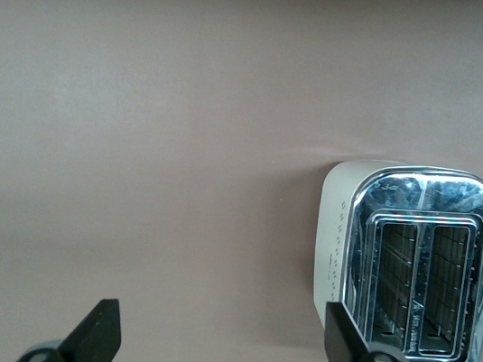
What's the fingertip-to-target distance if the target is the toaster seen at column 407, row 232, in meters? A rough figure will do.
0.27 m.
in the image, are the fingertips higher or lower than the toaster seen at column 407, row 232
Lower.
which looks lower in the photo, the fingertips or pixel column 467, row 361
Pixel column 467, row 361.
